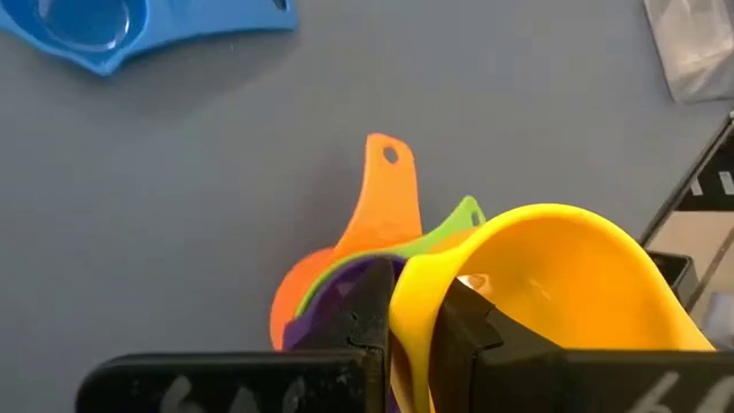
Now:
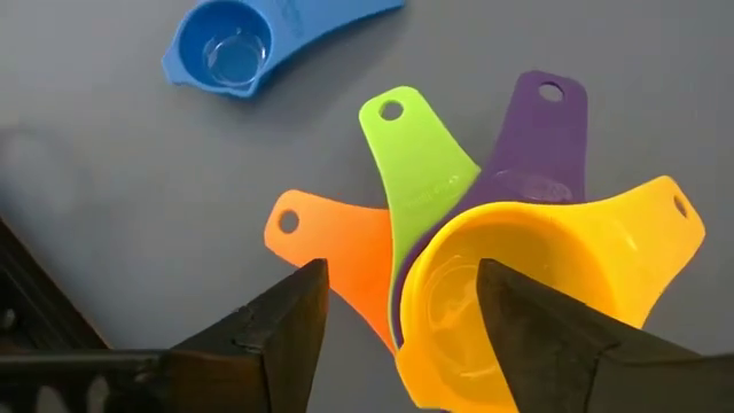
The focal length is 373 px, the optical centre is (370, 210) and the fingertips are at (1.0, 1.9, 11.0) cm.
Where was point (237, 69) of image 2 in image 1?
[86, 30]
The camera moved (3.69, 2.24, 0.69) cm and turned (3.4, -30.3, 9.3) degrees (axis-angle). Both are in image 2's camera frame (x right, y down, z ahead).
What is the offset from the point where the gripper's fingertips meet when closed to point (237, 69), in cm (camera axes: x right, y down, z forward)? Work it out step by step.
Match in image 1: (86, 30)
Lens distortion: small
Without the rotation = (86, 30) rotated by (-3.4, 30.3, -9.3) degrees = (310, 114)
Disparity in x = 310 - 237 = 73 px
Pixels from centre = 310 - 370 = -60 px
Depth = (focal length · move right - pixels from centre · move ahead) / disparity = (373 · 3.69 - (-60) · 0.69) / 73 = (1376.37 - (-41.4)) / 73 = 1417.77 / 73 = 19.4 cm
Right of the camera = (x - centre x) · depth / focal length = (237 - 370) · 19.4 / 373 = -6.9 cm
Down from the camera = (y - centre y) · depth / focal length = (69 - 210) · 19.4 / 373 = -7.3 cm
Offset = (right, down, depth) - fingertips = (-6.9, -7.3, 19.4) - (1.0, 1.9, 11.0) = (-7.9, -9.2, 8.4) cm
Is that point where the fingertips would close? no
